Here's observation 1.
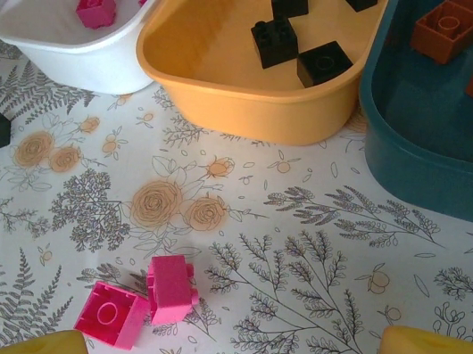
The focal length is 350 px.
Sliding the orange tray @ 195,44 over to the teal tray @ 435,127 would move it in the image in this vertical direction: down.
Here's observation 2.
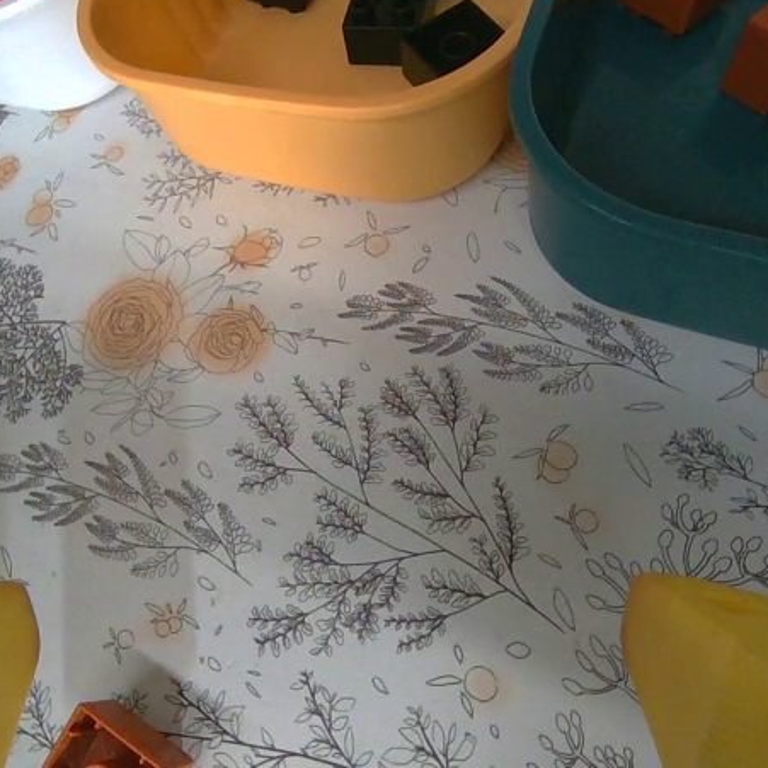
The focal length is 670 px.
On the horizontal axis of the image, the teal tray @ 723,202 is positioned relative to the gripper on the right.
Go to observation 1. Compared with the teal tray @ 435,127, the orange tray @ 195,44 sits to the left in the photo.
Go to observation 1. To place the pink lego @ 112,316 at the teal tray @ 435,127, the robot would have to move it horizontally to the right in the image.
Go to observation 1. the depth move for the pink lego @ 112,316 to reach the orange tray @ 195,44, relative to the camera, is farther
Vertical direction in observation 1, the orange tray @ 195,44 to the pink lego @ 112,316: down.
